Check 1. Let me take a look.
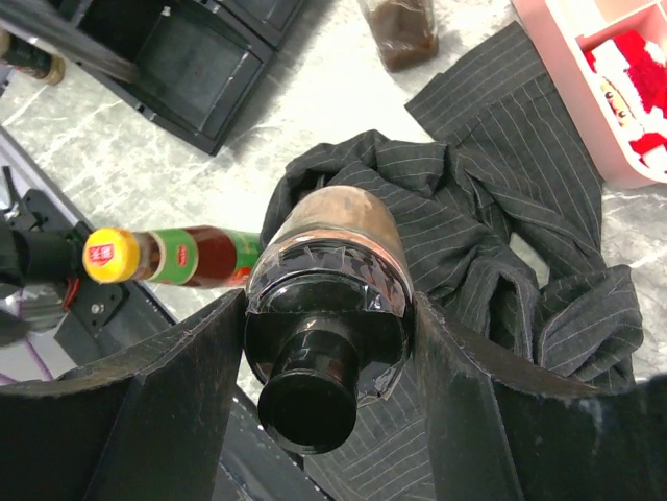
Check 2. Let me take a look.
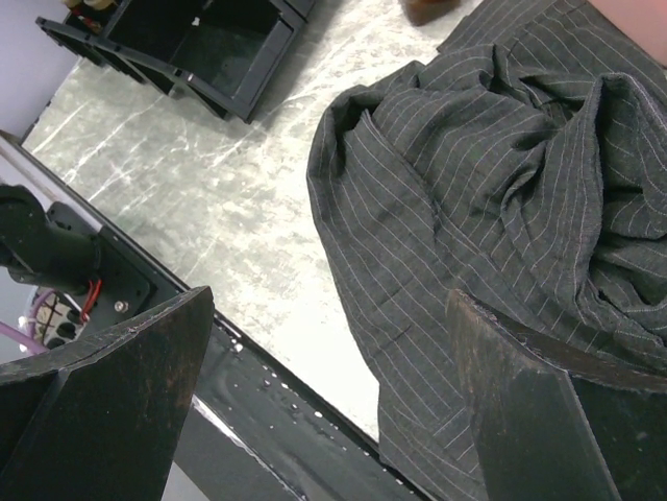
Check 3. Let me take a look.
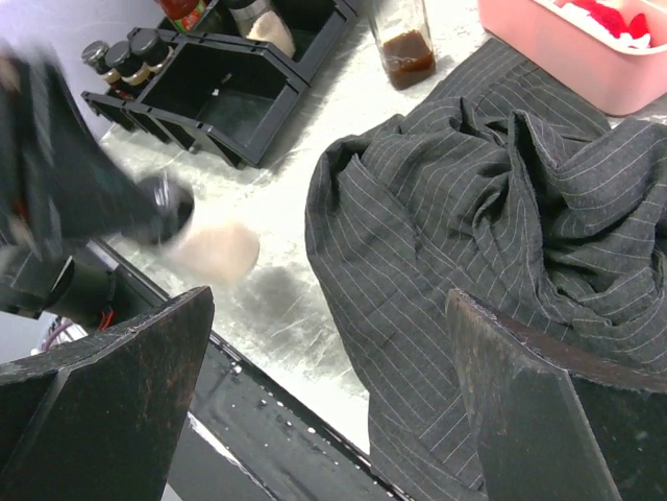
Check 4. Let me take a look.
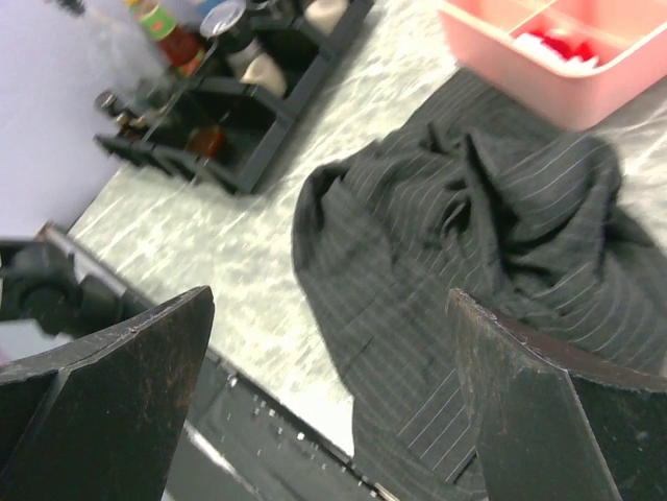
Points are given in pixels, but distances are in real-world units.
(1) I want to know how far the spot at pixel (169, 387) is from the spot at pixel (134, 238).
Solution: Approximately 546 mm
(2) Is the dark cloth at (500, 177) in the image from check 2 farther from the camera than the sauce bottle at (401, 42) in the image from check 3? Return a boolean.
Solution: False
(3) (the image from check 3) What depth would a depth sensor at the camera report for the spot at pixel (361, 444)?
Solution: Approximately 332 mm
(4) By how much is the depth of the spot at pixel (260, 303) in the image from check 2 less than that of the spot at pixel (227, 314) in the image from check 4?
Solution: 82 mm
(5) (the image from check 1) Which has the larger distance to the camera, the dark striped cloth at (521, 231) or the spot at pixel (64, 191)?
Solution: The spot at pixel (64, 191)
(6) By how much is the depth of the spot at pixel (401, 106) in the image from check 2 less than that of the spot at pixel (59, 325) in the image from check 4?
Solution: 119 mm
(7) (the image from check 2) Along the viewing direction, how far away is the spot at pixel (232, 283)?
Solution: Approximately 397 mm
